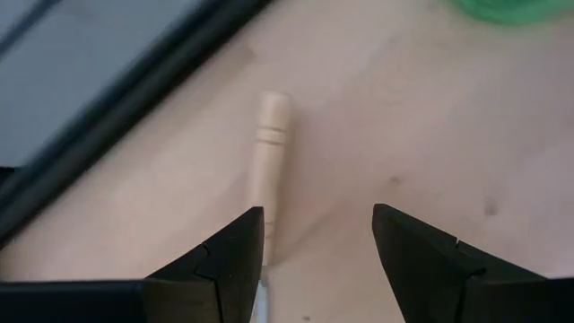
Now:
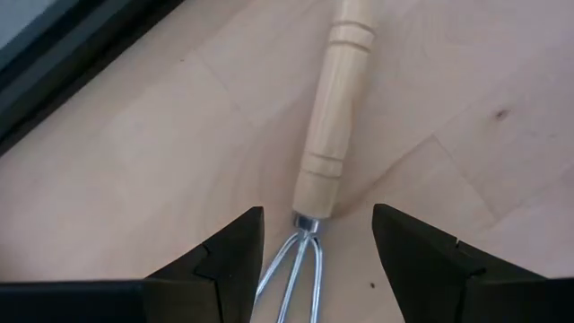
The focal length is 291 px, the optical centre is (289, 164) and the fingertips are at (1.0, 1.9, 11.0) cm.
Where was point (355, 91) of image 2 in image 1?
[275, 174]
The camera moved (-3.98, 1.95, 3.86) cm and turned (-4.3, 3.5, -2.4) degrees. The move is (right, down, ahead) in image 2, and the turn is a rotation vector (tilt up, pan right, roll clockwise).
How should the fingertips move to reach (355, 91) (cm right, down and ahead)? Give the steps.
Same point in image 1: (275, 174)
Lens distortion: small
Corrected for the turn = (275, 174) rotated by (4.3, -3.5, 2.4) degrees = (257, 151)
Disparity in x = 257 − 355 = -98 px
Pixels from centre = 257 − 289 = -32 px
Depth = (focal length × move right − pixels from centre × move ahead) / disparity = (291 × (-3.98) − (-32) × 3.86) / (-98) = (-1158.18 − (-123.52)) / (-98) = -1034.66 / (-98) = 10.6 cm
Right of the camera = (x − centre x) × depth / focal length = (355 − 289) × 10.6 / 291 = 2.4 cm
Down from the camera = (y − centre y) × depth / focal length = (91 − 164) × 10.6 / 291 = -2.7 cm
Offset = (right, down, depth) − fingertips = (2.4, -2.7, 10.6) − (1.0, 1.9, 11.0) = (1.4, -4.6, -0.4) cm
If I closed now, would that point be between the fingertips? no
